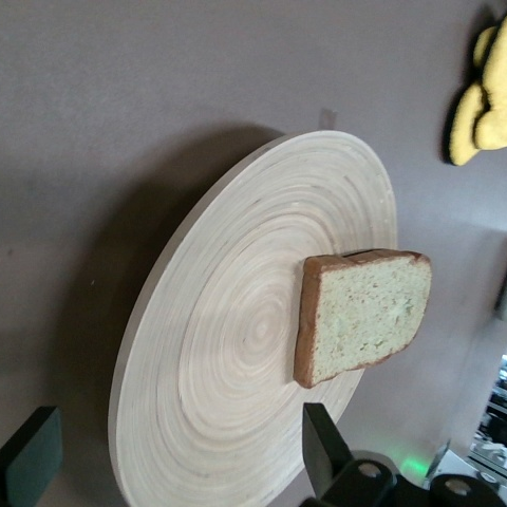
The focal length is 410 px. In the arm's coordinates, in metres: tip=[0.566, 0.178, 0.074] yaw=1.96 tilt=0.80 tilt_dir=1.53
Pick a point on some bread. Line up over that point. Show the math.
Bread: pixel (363, 312)
Where the gripper would land: (127, 367)
Error right in the picture: about 0.228 m
Error up in the picture: about -0.061 m, after correcting for the viewing angle (in raw pixels, the point is above the landing spot)
Picture right, in the arm's axes = (cos(yaw), sin(yaw)) = (cos(1.96), sin(1.96)) = (-0.379, 0.925)
Picture up, in the arm's axes = (-sin(yaw), cos(yaw)) = (-0.925, -0.379)
Move = error right * picture right + error up * picture up = 0.228 * (-0.379, 0.925) + (-0.061) * (-0.925, -0.379) = (-0.030, 0.234) m
New position = tip + move = (0.566, 0.178) + (-0.030, 0.234) = (0.536, 0.412) m
Distance to move = sqrt((-0.030)^2 + 0.234^2) = 0.236 m
Lined up already (within 0.02 m)? 0.236 >= 0.02, so no
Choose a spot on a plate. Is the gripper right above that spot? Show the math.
Plate: pixel (227, 359)
Where the gripper would land: (127, 367)
Error right in the picture: about 0.096 m
Error up in the picture: about -0.060 m
Picture right, in the arm's axes = (cos(yaw), sin(yaw)) = (cos(1.96), sin(1.96)) = (-0.379, 0.925)
Picture up, in the arm's axes = (-sin(yaw), cos(yaw)) = (-0.925, -0.379)
Move = error right * picture right + error up * picture up = 0.096 * (-0.379, 0.925) + (-0.060) * (-0.925, -0.379) = (0.019, 0.112) m
New position = tip + move = (0.566, 0.178) + (0.019, 0.112) = (0.585, 0.290) m
Distance to move = sqrt(0.019^2 + 0.112^2) = 0.114 m
Lined up (within 0.02 m)? 0.114 >= 0.02, so no
